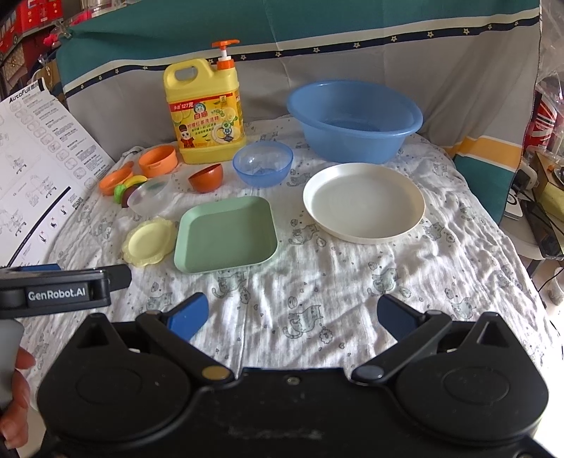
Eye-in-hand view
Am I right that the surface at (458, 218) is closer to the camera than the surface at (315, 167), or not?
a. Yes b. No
a

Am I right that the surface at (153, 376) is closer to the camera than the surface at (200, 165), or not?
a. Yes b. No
a

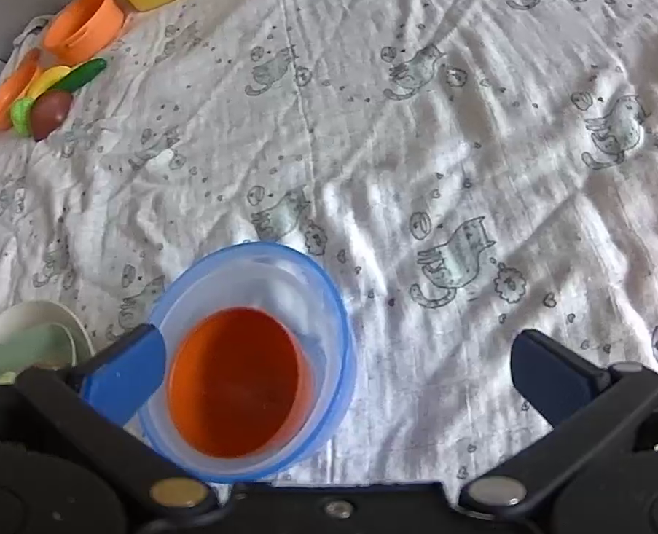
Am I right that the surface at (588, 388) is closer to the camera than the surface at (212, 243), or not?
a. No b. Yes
b

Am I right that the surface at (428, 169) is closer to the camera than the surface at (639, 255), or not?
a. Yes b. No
b

